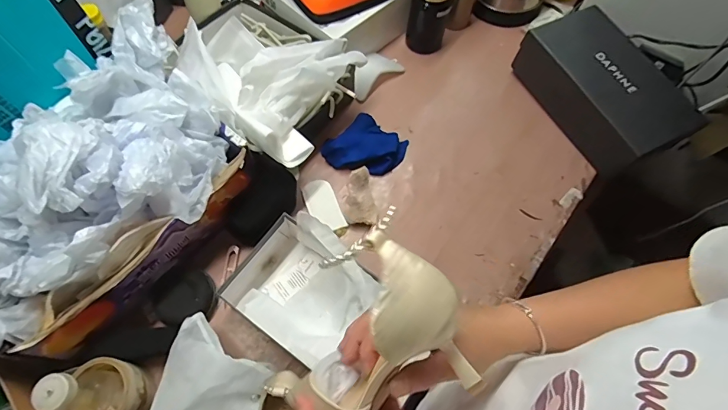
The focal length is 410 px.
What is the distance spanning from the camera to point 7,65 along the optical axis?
0.524m

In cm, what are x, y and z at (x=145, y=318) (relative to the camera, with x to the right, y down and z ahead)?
(-34.1, 17.5, 61.5)

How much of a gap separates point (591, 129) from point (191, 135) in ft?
2.217

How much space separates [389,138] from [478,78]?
26.3cm

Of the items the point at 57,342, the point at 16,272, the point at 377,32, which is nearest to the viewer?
the point at 16,272

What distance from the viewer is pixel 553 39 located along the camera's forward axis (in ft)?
2.494

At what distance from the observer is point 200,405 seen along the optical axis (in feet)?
1.728

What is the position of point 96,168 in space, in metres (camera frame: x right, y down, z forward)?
(-0.319, -0.044, 0.467)

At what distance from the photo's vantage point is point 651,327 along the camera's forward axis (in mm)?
283

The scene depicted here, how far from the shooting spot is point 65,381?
16.84 inches

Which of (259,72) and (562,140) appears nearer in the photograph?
(259,72)

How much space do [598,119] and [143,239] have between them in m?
0.747

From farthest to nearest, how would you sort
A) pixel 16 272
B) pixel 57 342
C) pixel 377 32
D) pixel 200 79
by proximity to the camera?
pixel 377 32
pixel 200 79
pixel 57 342
pixel 16 272

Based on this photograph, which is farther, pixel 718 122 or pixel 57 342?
pixel 718 122

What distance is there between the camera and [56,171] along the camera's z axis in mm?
457

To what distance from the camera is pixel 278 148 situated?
2.009ft

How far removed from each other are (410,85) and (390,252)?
2.093 ft

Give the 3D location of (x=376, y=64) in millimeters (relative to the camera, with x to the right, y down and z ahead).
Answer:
(23, -284, 840)

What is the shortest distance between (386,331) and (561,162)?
637 mm

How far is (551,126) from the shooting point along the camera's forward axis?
2.689ft

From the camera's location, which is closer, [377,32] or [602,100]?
[602,100]

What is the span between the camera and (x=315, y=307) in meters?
0.650

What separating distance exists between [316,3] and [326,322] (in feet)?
1.855
